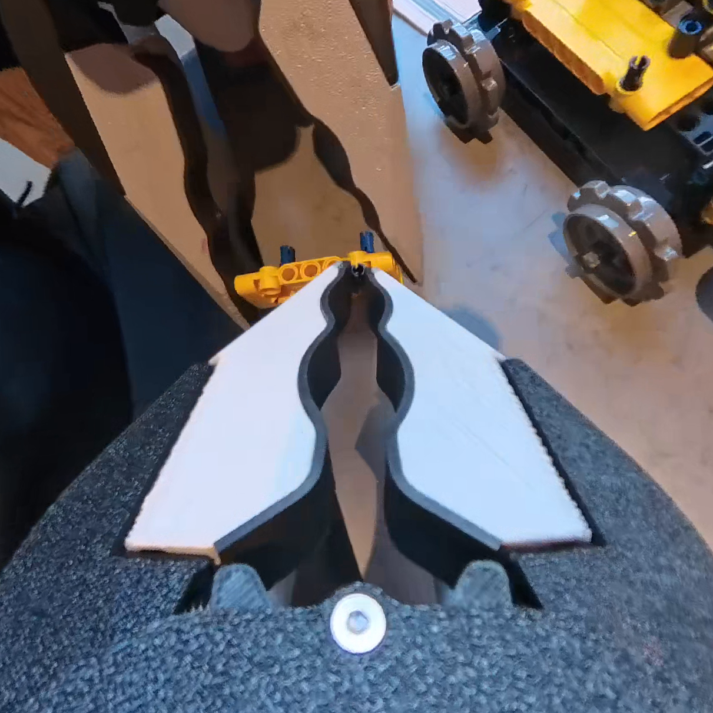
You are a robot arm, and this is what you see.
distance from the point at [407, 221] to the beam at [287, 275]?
The straight-line distance between the point at [407, 221] and the beam at [287, 275] is 4.5 centimeters.
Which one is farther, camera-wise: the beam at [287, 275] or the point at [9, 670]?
As for the beam at [287, 275] and the point at [9, 670], the farther away is the beam at [287, 275].
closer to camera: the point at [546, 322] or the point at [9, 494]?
Of the point at [9, 494] and the point at [546, 322], the one nearer the lens is the point at [546, 322].
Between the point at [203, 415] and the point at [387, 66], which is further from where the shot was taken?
Of the point at [387, 66] and the point at [203, 415], the one sitting further away is the point at [387, 66].
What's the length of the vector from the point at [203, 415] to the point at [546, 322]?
The actual distance between the point at [203, 415] and the point at [546, 322] is close to 12.0 centimeters.
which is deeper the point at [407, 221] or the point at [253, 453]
Comparing the point at [407, 221] with the point at [253, 453], the object at greater depth is the point at [407, 221].
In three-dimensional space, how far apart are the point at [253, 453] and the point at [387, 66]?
As the crow flies, the point at [253, 453] to the point at [387, 66] is 10.8 centimeters.
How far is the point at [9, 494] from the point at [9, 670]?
In the real scene, the point at [9, 494] and the point at [9, 670] are separated by 19.1 centimeters, point to point.
